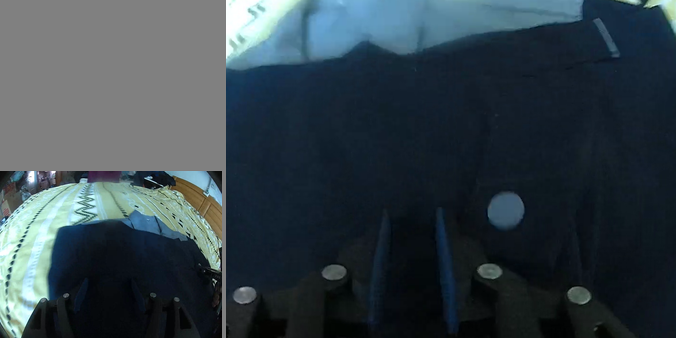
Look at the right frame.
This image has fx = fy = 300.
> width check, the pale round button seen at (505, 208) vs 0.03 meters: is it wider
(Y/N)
N
